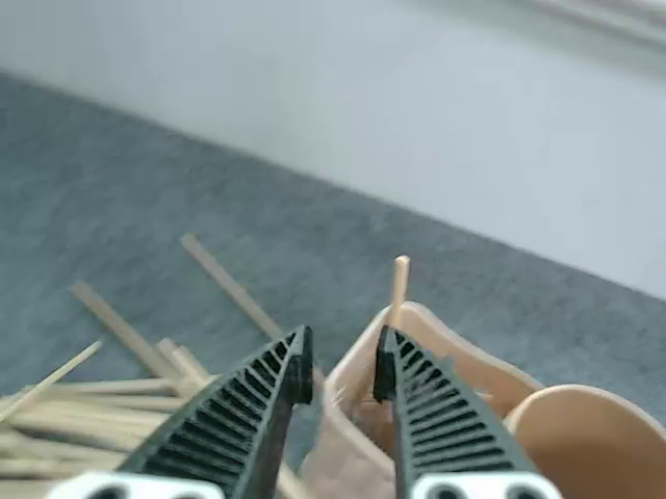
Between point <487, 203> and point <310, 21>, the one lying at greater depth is point <487, 203>.
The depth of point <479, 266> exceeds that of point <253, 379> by 38 centimetres.
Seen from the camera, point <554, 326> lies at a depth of 46 centimetres.
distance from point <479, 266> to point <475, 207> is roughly 7 centimetres
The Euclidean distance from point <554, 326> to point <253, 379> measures 42 centimetres.
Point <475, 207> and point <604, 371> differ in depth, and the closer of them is point <604, 371>.
